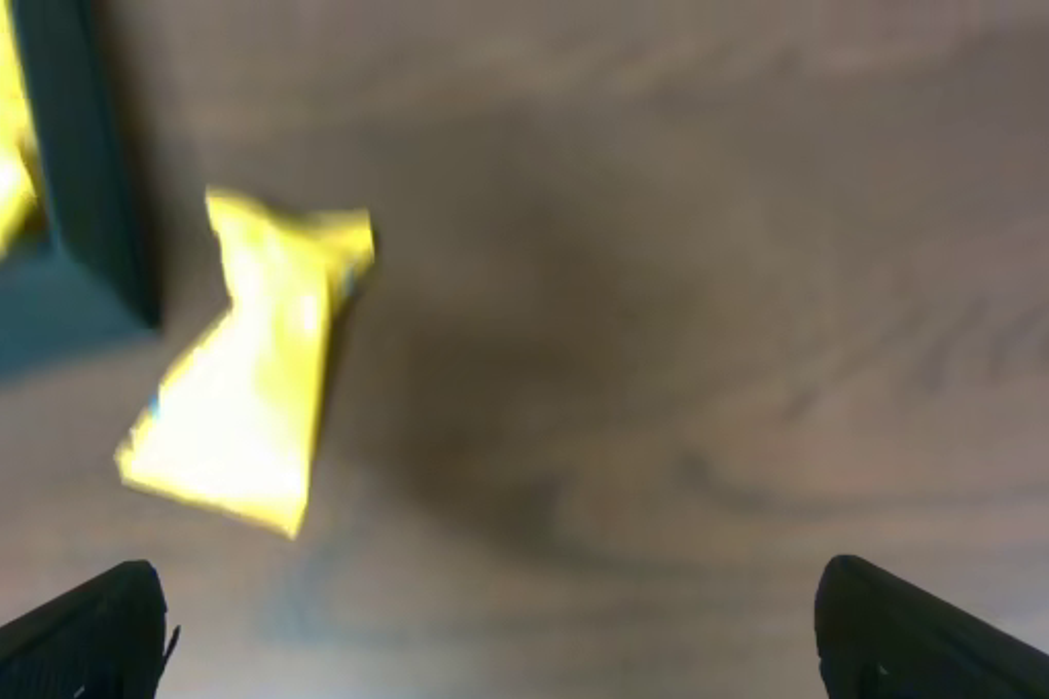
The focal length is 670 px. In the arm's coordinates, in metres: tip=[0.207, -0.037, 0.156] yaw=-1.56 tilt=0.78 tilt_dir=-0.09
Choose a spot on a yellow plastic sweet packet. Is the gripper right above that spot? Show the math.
Yellow plastic sweet packet: at (219, 445)
Where the gripper would land: (436, 611)
Error right in the image ≈ -0.081 m
Error up in the image ≈ 0.056 m
Image right, in the arm's axes = (cos(yaw), sin(yaw)) = (cos(-1.56), sin(-1.56)) = (0.011, -1.000)
Image up, in the arm's axes = (-sin(yaw), cos(yaw)) = (1.000, 0.011)
Move = error right × image right + error up × image up = -0.081 × (0.011, -1.000) + 0.056 × (1.000, 0.011) = (0.055, 0.082) m
New position = tip + move = (0.207, -0.037) + (0.055, 0.082) = (0.262, 0.045) m
Length of the move = √(0.055² + 0.082²) = 0.099 m
Lined up (within 0.02 m)? 0.099 ≥ 0.02, so no
